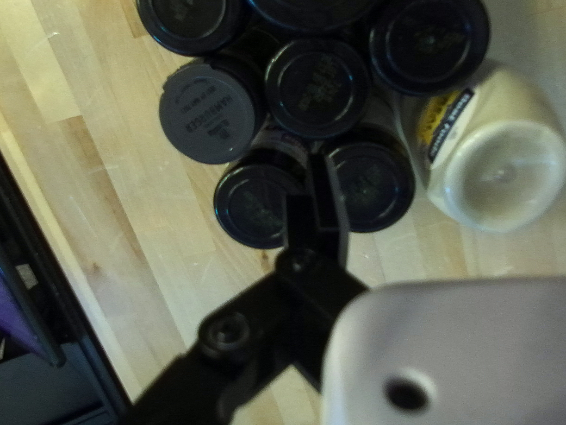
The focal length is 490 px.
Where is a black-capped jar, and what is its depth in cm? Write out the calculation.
Location: (431, 31)
Endpoints: (371, 30), (488, 43)
Apparent span = √((488 − 371)² + (43 − 30)²) = 118 px
Real span ≈ 4.3 cm
Depth = focal length × real span ÷ apparent span = 490 × 4.3 ÷ 118 = 17.9 cm
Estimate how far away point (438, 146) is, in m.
0.182
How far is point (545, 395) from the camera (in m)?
0.067
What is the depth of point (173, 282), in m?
0.375
